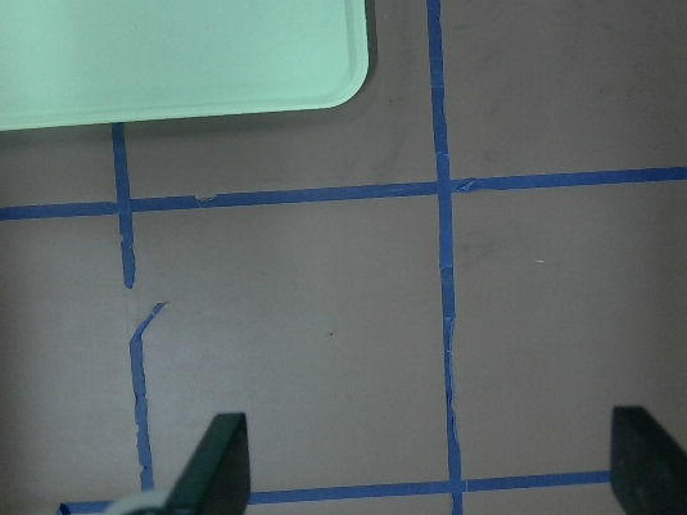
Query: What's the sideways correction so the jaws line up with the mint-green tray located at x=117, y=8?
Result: left: 20.9 centimetres
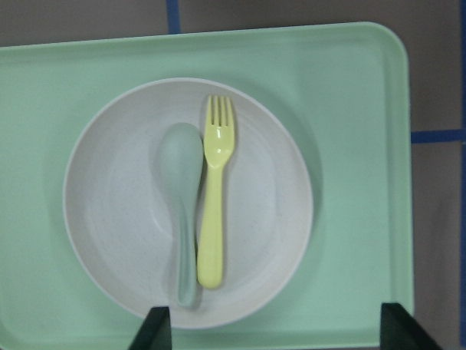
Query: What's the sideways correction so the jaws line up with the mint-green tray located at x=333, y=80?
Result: right: 5.8 centimetres
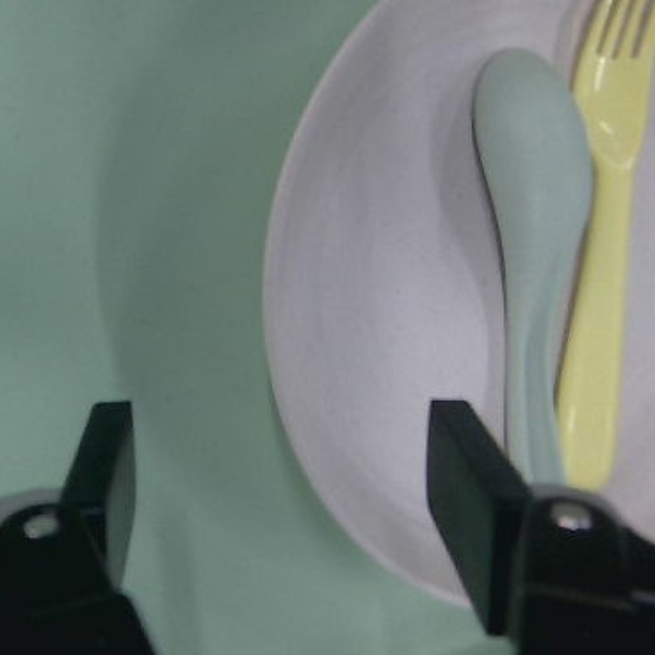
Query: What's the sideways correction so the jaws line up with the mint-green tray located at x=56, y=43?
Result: left: 5.0 centimetres
